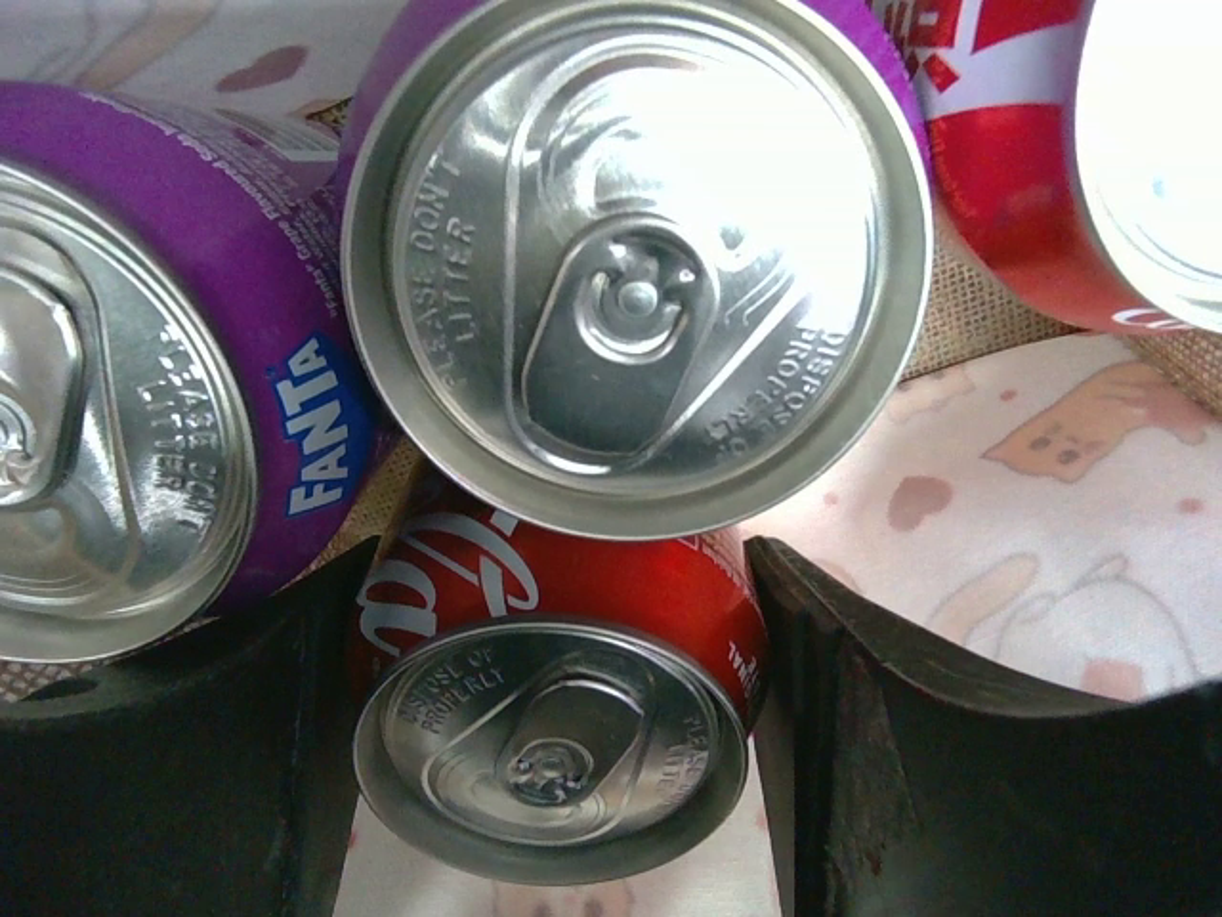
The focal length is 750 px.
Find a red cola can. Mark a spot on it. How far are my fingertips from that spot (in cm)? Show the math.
Where the fingertips would meet: at (571, 550), depth ~ 14.9 cm
Red cola can: at (554, 730), depth ~ 9.8 cm
Forward = object depth - fingertip depth = 9.8 - 14.9 = -5.1 cm
Right of the fingertips ~ 0.1 cm
Down from the fingertips ~ 1.8 cm
Total distance = sqrt(forward**2 + right**2 + down**2) = sqrt((-5.1)**2 + 0.1**2 + 1.8**2) = 5.4 cm
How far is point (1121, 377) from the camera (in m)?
0.16
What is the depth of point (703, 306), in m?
0.07
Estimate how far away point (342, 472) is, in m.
0.09
